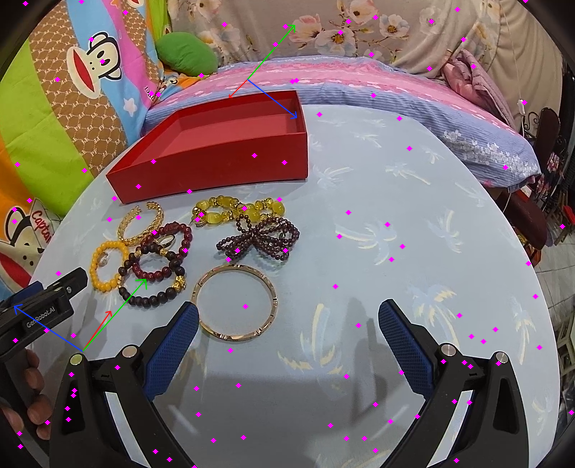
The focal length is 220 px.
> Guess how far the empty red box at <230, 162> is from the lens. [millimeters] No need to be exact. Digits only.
200
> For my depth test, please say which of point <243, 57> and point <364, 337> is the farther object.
point <243, 57>
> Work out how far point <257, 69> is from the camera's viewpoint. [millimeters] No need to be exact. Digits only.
725
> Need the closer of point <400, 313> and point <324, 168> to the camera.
point <400, 313>
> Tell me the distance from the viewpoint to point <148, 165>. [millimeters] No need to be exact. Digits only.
191
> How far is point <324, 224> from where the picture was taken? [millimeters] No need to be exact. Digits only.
180
